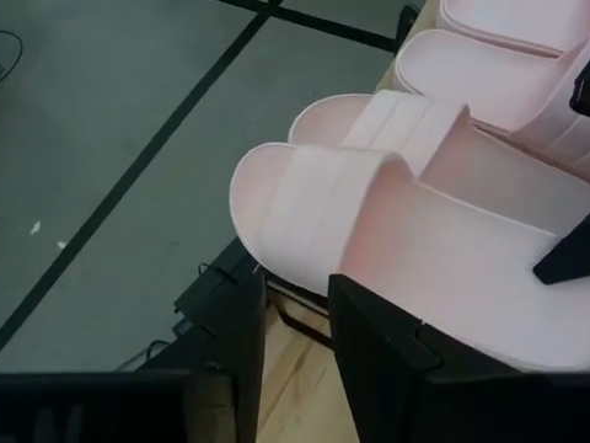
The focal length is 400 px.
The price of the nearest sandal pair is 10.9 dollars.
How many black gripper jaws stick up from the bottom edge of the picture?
Two black jaws stick up from the bottom edge.

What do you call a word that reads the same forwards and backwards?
A word that reads the same in both directions is called a palindrome.

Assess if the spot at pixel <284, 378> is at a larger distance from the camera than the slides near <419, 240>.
Yes.

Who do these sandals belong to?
I can't tell from the photo.

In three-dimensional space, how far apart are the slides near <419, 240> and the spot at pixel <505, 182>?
Roughly 3.4 inches in a straight line.

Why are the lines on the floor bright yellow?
The lines on the floor are actually black, not yellow.

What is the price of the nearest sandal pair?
10.9 dollars.

